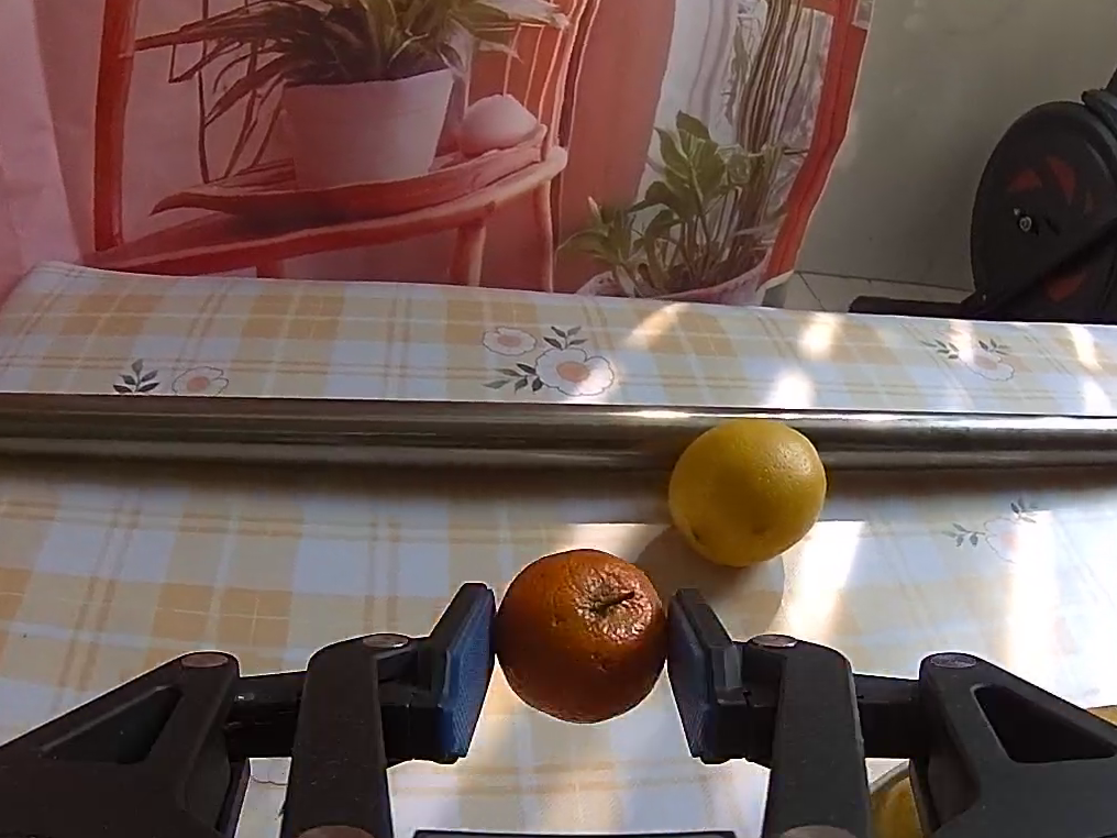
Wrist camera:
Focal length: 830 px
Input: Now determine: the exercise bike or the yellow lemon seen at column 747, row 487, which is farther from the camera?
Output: exercise bike
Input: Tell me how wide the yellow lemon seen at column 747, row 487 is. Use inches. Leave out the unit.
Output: 2.4
